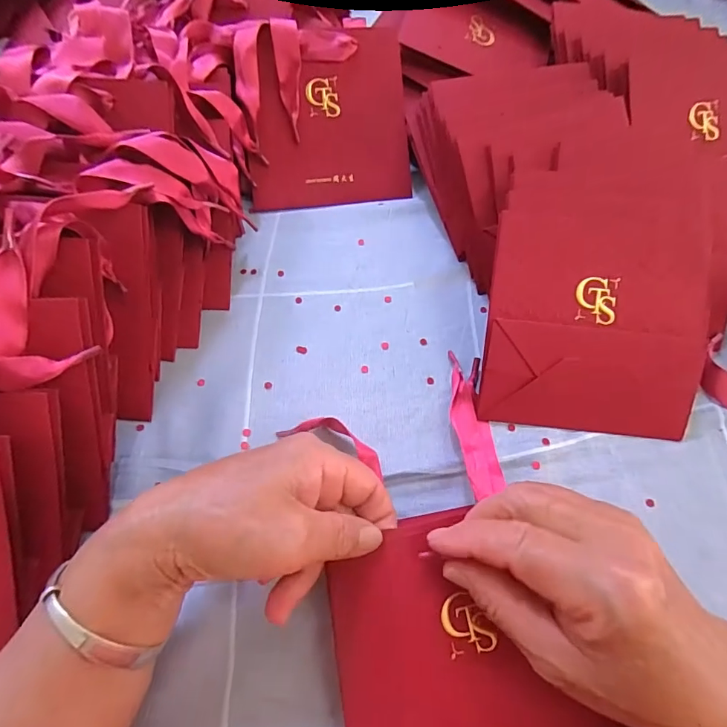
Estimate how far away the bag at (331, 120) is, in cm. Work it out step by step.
Edges: (345, 28), (345, 204)
Real size ≈ 14.9 cm
Apparent size = 204 - 28 = 176 px
Focal length ≈ 440 px
Depth = focal length * real size / apparent size = 440 * 14.9 / 176 = 37.2 cm
